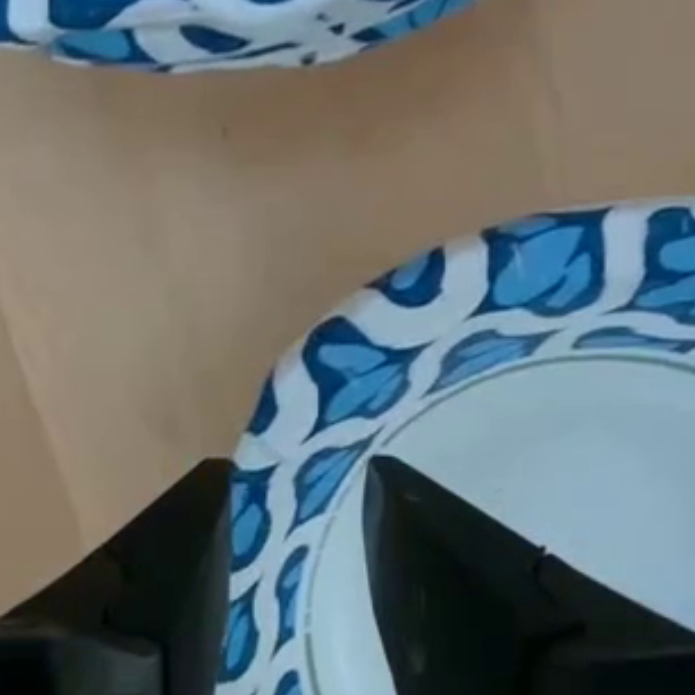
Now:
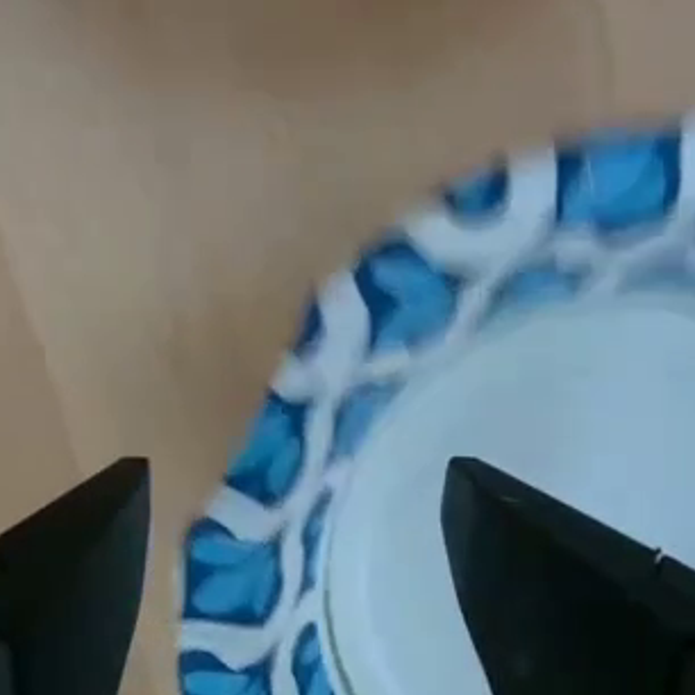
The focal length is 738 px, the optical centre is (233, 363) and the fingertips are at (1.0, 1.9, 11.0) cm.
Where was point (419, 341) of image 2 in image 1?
[371, 409]
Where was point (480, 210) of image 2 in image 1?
[418, 288]
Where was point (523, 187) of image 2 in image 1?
[455, 267]
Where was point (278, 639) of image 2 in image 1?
[255, 689]
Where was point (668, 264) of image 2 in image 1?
[618, 326]
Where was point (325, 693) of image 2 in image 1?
out of view
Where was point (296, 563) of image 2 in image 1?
[271, 616]
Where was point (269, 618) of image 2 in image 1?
[243, 672]
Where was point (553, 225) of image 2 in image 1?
[487, 299]
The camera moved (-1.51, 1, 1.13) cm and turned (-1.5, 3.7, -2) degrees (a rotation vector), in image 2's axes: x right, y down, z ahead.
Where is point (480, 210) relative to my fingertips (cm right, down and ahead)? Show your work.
Match in image 1: (418, 288)
Lens distortion: small
With the camera's turn undone = (418, 288) rotated by (1.5, -3.7, 2) degrees = (371, 275)
Shift in x = 371 − 480 = -109 px
Pixels from centre = 371 − 233 = 138 px
Depth = (focal length × move right − pixels from centre × move ahead) ÷ shift = (738 × (-1.51) − 138 × 1.13) ÷ (-109) = (-1114.38 − 155.94) ÷ (-109) = -1270.32 ÷ (-109) = 11.7 cm
Right of the camera = (x − centre x) × depth ÷ focal length = (480 − 233) × 11.7 ÷ 738 = 3.9 cm
Down from the camera = (y − centre y) × depth ÷ focal length = (210 − 363) × 11.7 ÷ 738 = -2.4 cm
From the fingertips = (right, down, depth) − fingertips = (3.9, -2.4, 11.7) − (1.0, 1.9, 11.0) = (2.9, -4.3, 0.7) cm
If I closed now, would that point be between the fingertips? no
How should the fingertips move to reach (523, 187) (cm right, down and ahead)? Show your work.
Match in image 1: (455, 267)
Lens distortion: small
With the camera's turn undone = (455, 267) rotated by (1.5, -3.7, 2) degrees = (408, 256)
Shift in x = 408 − 523 = -115 px
Pixels from centre = 408 − 233 = 175 px
Depth = (focal length × move right − pixels from centre × move ahead) ÷ shift = (738 × (-1.51) − 175 × 1.13) ÷ (-115) = (-1114.38 − 197.75) ÷ (-115) = -1312.13 ÷ (-115) = 11.4 cm
Right of the camera = (x − centre x) × depth ÷ focal length = (523 − 233) × 11.4 ÷ 738 = 4.5 cm
Down from the camera = (y − centre y) × depth ÷ focal length = (187 − 363) × 11.4 ÷ 738 = -2.7 cm
From the fingertips = (right, down, depth) − fingertips = (4.5, -2.7, 11.4) − (1.0, 1.9, 11.0) = (3.5, -4.6, 0.4) cm
If I closed now, would that point be between the fingertips? no
